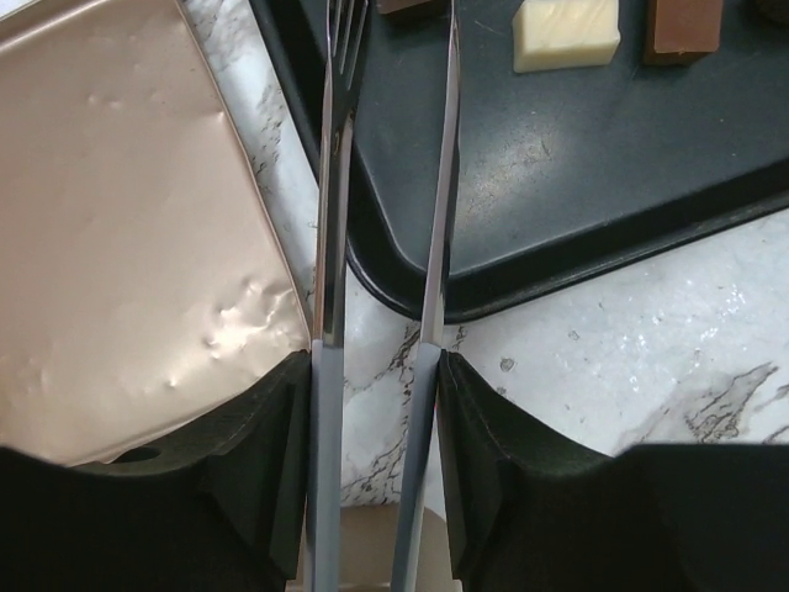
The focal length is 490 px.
remaining end effector advance to the dark chocolate seen at 683,33 (cm)? Roughly is fine.
9
Horizontally speaking, is the tray seen at 596,169 right of the tool tip?
Yes
How much more must the gripper move forward for its fingers to be level with the tray seen at 596,169 (cm)? Roughly is fine.
8
How far should the hand move laterally to line up with the dark chocolate seen at 683,33 (cm)? Roughly is fine.
right by 10
